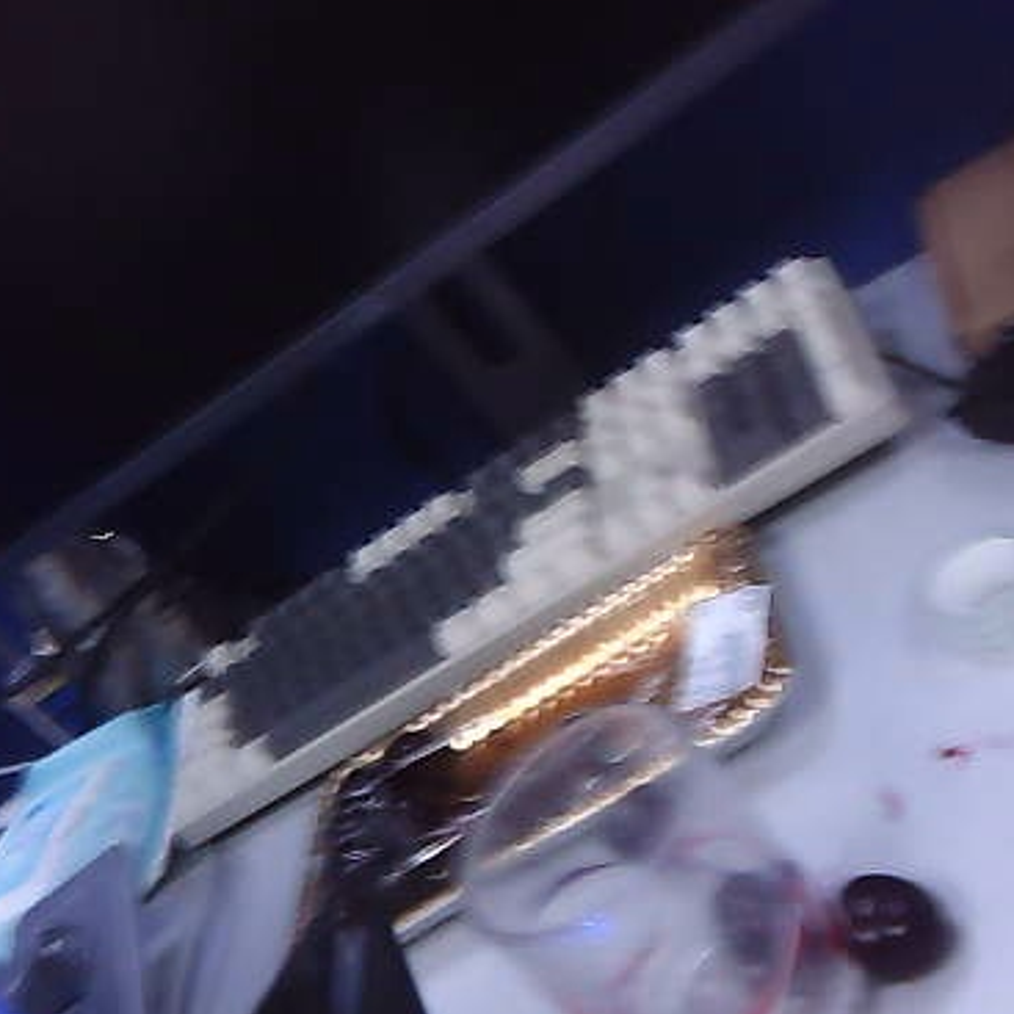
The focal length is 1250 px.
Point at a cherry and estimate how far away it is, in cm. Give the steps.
Pixel: (896, 924)
Opposite edges: (838, 928), (951, 928)
Size in pixels = 951 − 838 = 113 px
Physical size ≈ 2.9 cm
Depth = focal length × physical size ÷ size in pixels = 1250 × 2.9 ÷ 113 = 32.1 cm
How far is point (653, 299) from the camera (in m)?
0.72
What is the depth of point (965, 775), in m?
0.38
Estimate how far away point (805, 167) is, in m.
0.67
